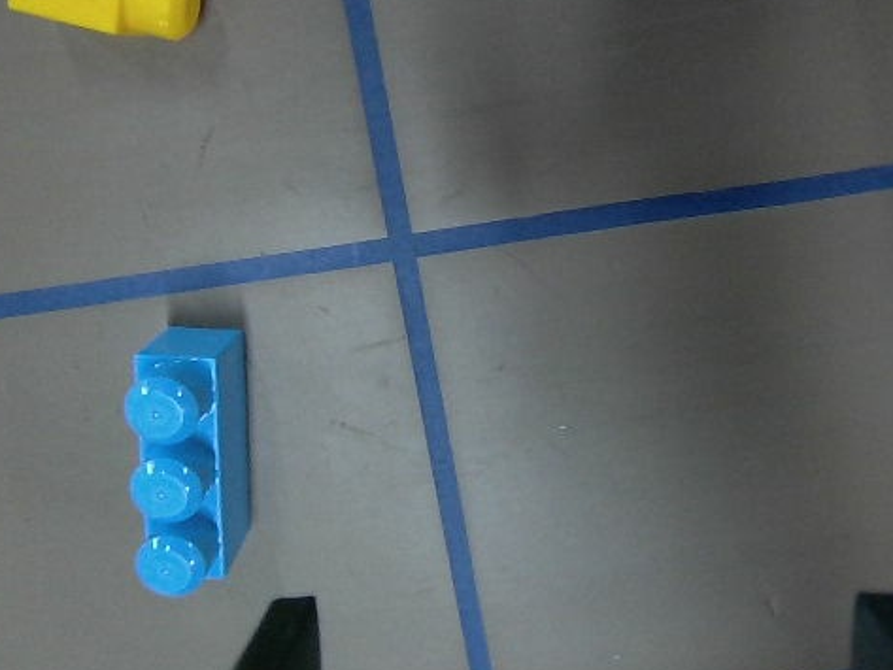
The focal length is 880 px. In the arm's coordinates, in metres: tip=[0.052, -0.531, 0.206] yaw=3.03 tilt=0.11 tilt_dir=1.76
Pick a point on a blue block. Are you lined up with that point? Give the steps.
Blue block: at (187, 401)
Going straight down, the gripper lands at: (538, 321)
Error right in the picture ≈ -0.129 m
Error up in the picture ≈ -0.012 m
Picture right, in the arm's axes = (cos(yaw), sin(yaw)) = (cos(3.03), sin(3.03)) = (-0.994, 0.111)
Picture up, in the arm's axes = (-sin(yaw), cos(yaw)) = (-0.111, -0.994)
Move = error right * picture right + error up * picture up = -0.129 * (-0.994, 0.111) + (-0.012) * (-0.111, -0.994) = (0.130, -0.002) m
New position = tip + move = (0.052, -0.531) + (0.130, -0.002) = (0.182, -0.533) m
Length of the move = sqrt(0.130^2 + (-0.002)^2) = 0.130 m
Lined up (within 0.02 m)? 0.130 >= 0.02, so no
